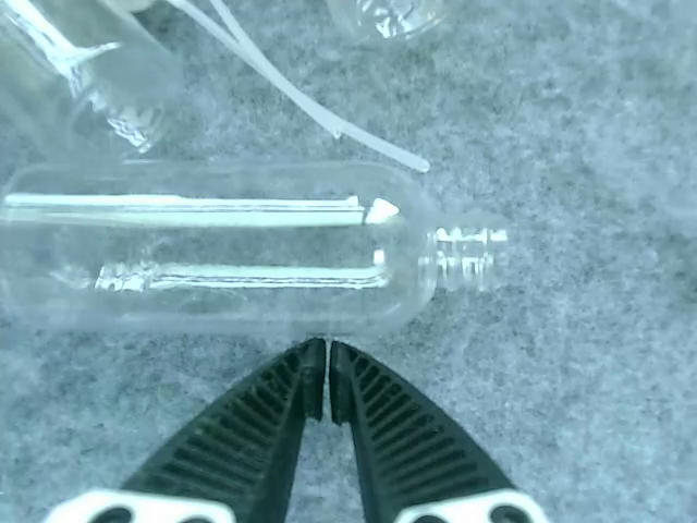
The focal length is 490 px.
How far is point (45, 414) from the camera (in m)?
0.14
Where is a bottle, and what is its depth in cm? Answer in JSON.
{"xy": [142, 245], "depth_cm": 13.3}
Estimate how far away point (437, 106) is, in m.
0.14
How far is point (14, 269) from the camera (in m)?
0.14
